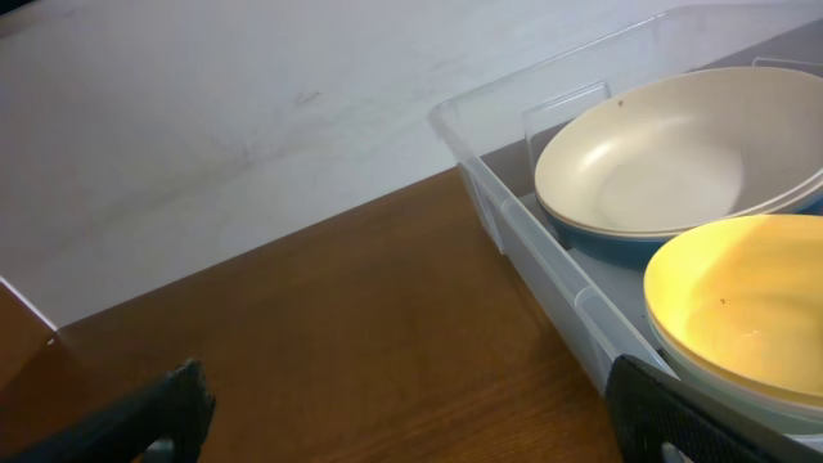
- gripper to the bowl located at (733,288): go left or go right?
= right
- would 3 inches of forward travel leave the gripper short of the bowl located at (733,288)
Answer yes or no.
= yes
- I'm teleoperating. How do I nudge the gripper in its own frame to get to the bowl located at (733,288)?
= right 7.6 inches, down 2.6 inches, forward 5.4 inches
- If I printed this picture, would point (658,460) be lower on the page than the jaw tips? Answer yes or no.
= yes
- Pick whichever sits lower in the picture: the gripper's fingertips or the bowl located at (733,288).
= the gripper's fingertips
